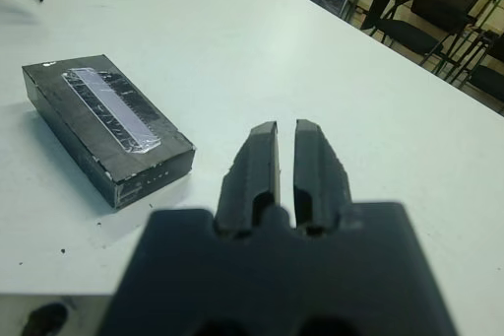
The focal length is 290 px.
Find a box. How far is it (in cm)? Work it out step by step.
Pixel: (107, 129)
Opposite edges: (66, 150), (141, 91)
Apparent span = sqrt((141 - 66)**2 + (150 - 91)**2) = 95 px
Real span ~ 6.3 cm
Depth = focal length * real span / apparent span = 290 * 6.3 / 95 = 19.2 cm
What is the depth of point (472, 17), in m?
2.172
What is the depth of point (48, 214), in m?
0.160
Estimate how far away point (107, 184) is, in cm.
16.9
